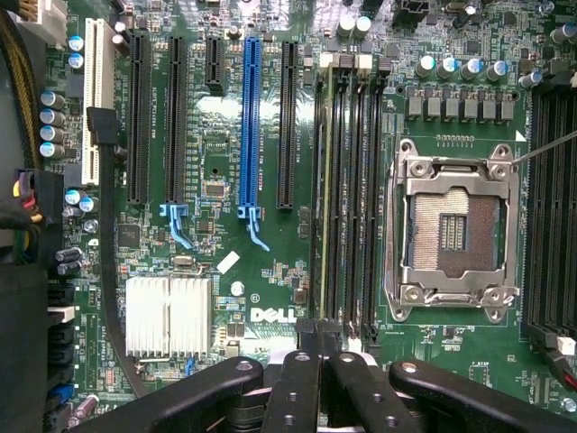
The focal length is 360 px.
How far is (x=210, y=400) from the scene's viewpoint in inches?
3.46

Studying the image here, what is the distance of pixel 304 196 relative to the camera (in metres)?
0.200

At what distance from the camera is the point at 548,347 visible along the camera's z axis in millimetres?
189

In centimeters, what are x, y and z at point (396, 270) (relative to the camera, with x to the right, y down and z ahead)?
(6.1, 2.8, 19.9)

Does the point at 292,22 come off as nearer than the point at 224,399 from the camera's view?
No

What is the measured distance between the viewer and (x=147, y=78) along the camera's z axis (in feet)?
0.640

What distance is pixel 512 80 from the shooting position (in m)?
0.201

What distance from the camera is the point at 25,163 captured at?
191 mm

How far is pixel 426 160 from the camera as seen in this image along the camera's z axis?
19.6 centimetres

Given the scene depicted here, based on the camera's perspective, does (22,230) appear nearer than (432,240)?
Yes

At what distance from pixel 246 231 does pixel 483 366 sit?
0.520ft

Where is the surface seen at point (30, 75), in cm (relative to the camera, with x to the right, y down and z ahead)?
(-13.2, -7.5, 18.0)

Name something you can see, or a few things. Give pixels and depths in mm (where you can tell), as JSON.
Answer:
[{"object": "thin narrow green circuit-board stick", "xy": [322, 180]}, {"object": "empty silver-framed CPU socket", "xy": [453, 230], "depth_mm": 200}]

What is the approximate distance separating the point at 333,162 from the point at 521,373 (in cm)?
16.5

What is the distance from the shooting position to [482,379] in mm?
205

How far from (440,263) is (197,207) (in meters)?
0.140

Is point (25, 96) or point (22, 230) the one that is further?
point (25, 96)

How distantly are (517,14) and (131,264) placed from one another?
0.262 metres
